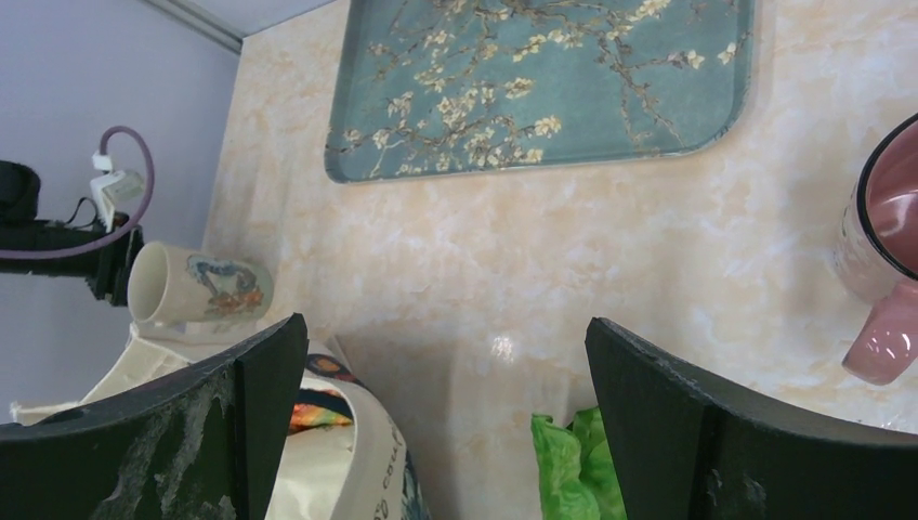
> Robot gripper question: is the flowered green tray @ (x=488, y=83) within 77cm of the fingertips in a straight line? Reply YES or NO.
YES
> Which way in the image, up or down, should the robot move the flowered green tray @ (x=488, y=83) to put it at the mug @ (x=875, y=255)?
down
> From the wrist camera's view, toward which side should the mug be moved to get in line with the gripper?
left
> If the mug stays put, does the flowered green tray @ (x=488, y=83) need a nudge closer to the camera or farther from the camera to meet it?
closer
